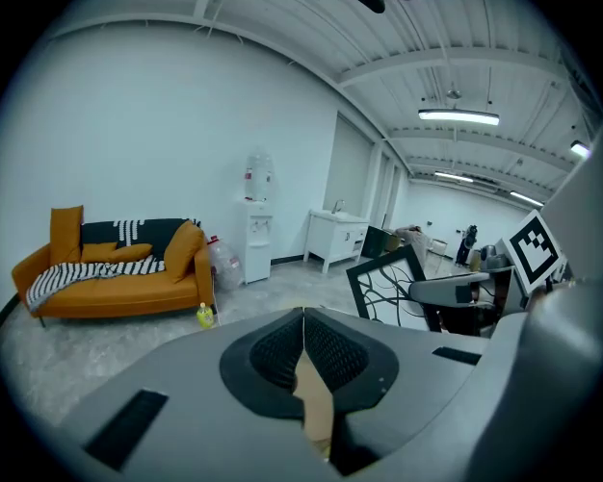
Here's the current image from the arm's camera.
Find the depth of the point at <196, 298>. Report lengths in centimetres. 83 centimetres or so.
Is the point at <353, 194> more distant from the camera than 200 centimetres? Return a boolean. True
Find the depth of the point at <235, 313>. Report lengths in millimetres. Looks like 1056 millimetres.
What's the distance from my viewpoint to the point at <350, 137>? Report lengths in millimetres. Roughly 2241 millimetres from the viewpoint.
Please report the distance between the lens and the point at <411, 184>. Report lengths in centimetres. Roughly 435 centimetres.
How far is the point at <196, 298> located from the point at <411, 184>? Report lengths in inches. About 251 inches, straight-line.
